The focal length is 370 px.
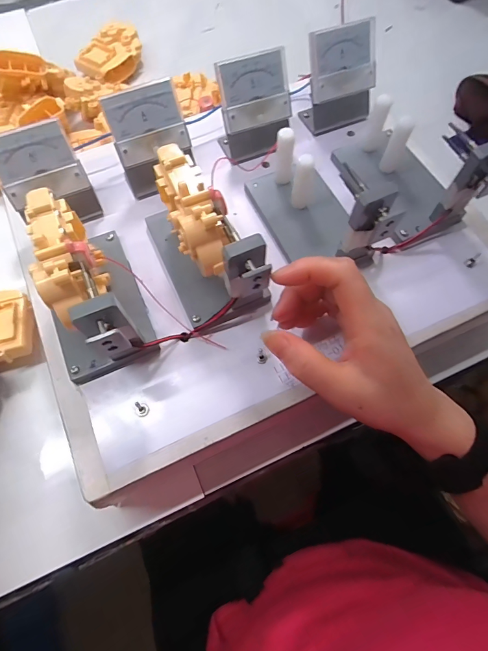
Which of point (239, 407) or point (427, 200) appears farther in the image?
point (427, 200)

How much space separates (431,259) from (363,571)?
281mm

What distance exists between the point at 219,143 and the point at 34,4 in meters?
0.528

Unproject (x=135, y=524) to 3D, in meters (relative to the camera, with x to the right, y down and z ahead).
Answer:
(-0.091, 0.167, 0.309)

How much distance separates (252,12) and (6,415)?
2.267 feet

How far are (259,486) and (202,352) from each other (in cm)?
41.4

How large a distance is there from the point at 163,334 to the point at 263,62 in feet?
0.832

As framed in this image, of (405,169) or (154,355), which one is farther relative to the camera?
(405,169)

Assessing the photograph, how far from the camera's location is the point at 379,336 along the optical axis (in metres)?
0.223

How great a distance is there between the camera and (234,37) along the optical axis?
57.4cm

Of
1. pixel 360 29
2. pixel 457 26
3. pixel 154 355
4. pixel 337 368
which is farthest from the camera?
pixel 457 26

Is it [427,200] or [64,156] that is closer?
[64,156]

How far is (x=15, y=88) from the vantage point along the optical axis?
443mm

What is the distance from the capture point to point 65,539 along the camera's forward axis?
0.306m

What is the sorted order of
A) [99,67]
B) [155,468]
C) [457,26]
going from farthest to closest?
[457,26], [99,67], [155,468]

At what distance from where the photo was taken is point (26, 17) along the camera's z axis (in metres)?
0.599

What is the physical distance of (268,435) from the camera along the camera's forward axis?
337 mm

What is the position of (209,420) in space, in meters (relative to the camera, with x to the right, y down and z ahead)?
(-0.025, 0.070, 0.272)

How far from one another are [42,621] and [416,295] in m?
1.253

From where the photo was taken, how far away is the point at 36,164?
0.302 m

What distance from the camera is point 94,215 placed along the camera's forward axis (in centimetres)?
34.2

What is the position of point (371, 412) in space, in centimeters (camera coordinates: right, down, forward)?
(8.1, 5.6, 23.4)

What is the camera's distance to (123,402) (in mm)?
276
